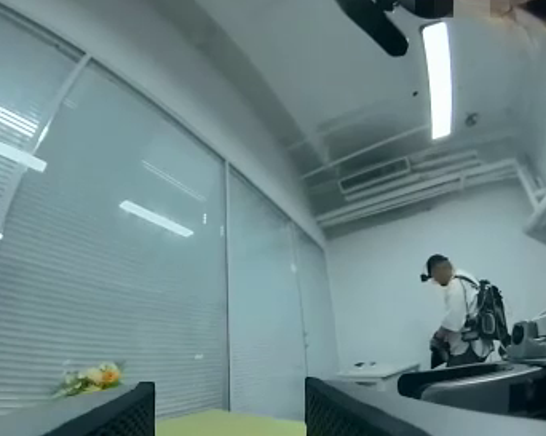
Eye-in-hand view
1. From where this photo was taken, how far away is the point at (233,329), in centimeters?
Looks like 120.3 centimetres.
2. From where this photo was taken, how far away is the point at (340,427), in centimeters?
Looks like 5.8 centimetres.
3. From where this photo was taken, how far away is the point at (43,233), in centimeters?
Looks like 55.7 centimetres.
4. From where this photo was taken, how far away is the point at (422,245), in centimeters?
Looks like 294.7 centimetres.
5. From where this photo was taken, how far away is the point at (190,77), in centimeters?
Looks like 171.8 centimetres.
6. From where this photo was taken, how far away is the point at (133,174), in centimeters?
Looks like 97.4 centimetres.
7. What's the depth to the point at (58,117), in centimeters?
71.6 centimetres or so.
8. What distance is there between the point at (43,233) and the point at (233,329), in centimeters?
That's roughly 101.1 centimetres.
